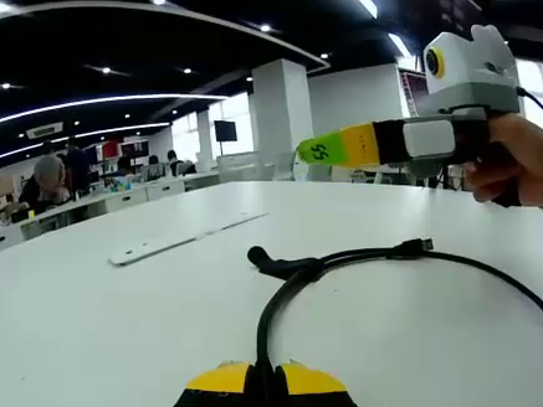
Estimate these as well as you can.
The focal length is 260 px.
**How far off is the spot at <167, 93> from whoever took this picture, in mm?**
Approx. 4903 millimeters

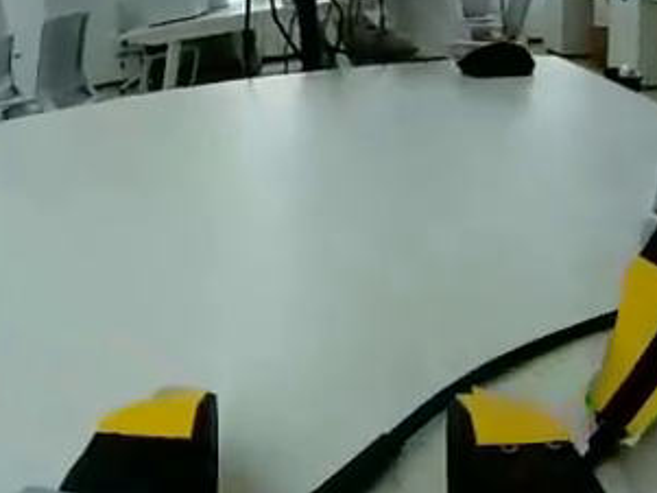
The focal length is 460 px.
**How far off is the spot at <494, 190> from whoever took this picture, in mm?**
Approx. 263 millimeters

